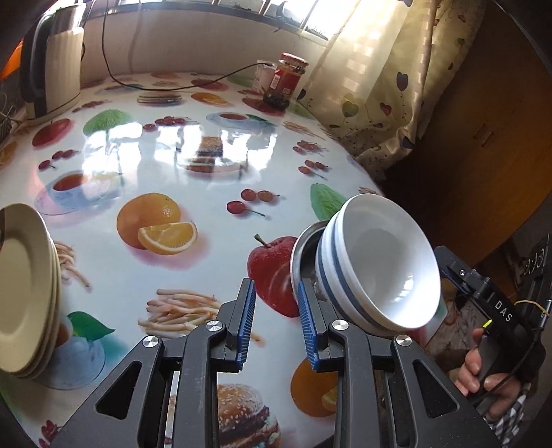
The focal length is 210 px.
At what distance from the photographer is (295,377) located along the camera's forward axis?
0.463ft

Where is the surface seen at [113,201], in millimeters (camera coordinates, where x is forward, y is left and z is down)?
(166, 161, -30)

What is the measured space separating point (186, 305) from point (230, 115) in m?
0.33

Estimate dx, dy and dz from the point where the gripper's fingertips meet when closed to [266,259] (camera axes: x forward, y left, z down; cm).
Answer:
(6.7, 0.7, -0.8)

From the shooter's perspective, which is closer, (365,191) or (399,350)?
(399,350)

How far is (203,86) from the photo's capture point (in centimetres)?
39.7

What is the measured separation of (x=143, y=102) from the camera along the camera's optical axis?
28.1 centimetres

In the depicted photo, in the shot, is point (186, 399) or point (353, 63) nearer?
point (186, 399)

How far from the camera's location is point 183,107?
307 millimetres

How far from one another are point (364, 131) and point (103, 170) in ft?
2.19

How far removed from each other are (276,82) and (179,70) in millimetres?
300

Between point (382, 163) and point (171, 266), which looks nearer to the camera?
point (171, 266)

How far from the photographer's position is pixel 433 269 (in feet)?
0.47

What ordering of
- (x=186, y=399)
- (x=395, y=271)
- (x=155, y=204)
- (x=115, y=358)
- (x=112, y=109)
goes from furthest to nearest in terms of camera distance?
(x=112, y=109), (x=155, y=204), (x=395, y=271), (x=115, y=358), (x=186, y=399)

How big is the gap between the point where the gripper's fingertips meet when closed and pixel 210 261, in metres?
0.07

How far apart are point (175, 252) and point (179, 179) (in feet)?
0.30

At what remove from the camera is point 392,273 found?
0.16 metres

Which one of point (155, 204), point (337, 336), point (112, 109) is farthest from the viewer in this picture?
point (112, 109)

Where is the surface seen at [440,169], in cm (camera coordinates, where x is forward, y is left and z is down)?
(71.4, -75.2, -28.3)

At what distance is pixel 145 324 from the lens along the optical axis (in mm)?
125

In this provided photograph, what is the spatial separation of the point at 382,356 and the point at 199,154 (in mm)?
272

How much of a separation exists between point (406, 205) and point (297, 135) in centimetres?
78.6

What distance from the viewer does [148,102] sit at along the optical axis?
286mm

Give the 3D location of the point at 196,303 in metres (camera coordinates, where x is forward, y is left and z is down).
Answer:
(0.151, 0.061, 0.056)

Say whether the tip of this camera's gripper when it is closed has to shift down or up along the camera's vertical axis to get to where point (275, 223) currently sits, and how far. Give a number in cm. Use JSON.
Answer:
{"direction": "up", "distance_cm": 4.3}

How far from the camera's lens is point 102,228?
0.15 metres

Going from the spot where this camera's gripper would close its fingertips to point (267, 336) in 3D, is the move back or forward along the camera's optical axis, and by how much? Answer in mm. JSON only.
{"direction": "forward", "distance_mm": 25}
